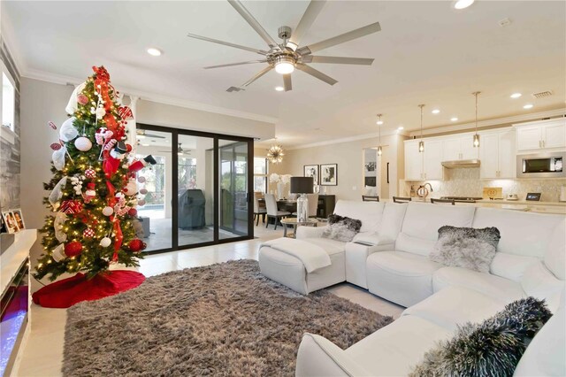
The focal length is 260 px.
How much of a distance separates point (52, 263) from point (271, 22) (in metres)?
3.37

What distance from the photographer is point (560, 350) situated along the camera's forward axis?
0.61 metres

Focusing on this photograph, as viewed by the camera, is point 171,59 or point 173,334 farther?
point 171,59

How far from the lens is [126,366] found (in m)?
1.74

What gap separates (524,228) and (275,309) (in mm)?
2430

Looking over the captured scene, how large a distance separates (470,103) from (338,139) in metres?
4.08

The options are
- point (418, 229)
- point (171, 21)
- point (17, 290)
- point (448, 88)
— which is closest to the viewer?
point (17, 290)

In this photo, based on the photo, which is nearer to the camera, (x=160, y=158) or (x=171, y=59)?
(x=171, y=59)

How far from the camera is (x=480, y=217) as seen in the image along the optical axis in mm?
2695

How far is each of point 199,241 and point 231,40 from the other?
380 cm

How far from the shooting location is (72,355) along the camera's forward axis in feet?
6.14

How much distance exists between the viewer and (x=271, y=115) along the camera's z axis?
5605mm

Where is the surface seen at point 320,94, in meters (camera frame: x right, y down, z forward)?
(0.63, -1.58, 4.30)

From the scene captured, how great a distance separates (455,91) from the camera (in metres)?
4.16

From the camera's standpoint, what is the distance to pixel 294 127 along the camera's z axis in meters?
6.88

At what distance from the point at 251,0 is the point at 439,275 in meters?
2.84

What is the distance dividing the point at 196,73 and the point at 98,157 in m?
1.63

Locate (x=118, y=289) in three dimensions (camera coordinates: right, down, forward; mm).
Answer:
(-1880, 1160, 2934)

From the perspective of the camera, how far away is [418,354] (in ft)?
4.11

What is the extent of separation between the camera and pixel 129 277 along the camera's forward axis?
3.28 meters

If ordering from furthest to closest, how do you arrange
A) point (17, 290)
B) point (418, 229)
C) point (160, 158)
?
point (160, 158) > point (418, 229) > point (17, 290)

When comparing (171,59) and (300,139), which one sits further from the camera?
(300,139)

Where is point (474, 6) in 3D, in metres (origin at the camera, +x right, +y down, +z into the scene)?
(1.62, -1.53, 2.16)
